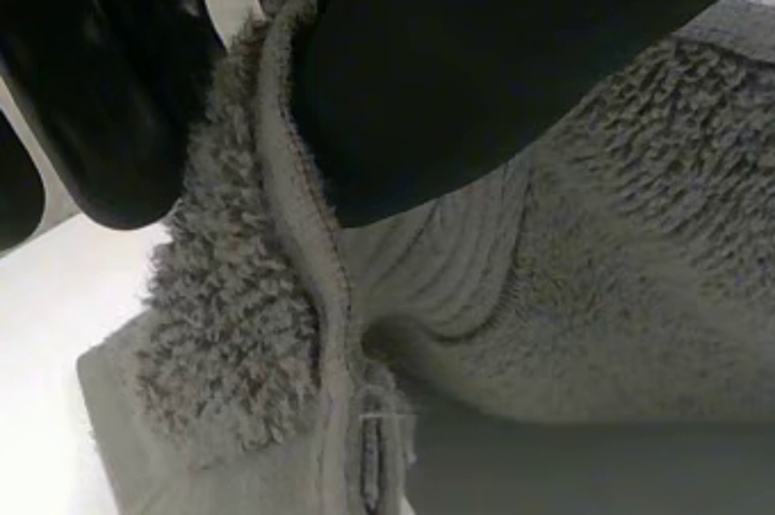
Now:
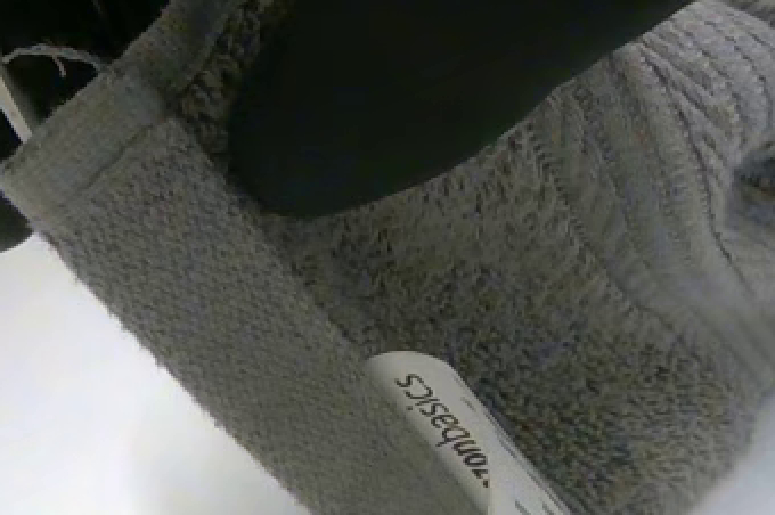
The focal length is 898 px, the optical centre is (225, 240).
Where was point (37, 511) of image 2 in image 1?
out of view
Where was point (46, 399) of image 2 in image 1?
out of view
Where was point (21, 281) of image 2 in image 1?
out of view
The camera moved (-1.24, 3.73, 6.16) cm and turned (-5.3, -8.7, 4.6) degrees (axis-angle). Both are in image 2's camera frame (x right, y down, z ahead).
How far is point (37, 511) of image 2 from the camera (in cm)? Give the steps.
Match in image 1: out of view, so can't triangulate
Estimated depth ≈ 31.7 cm
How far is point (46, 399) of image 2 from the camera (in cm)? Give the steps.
Match in image 1: out of view, so can't triangulate
Estimated depth ≈ 38.6 cm
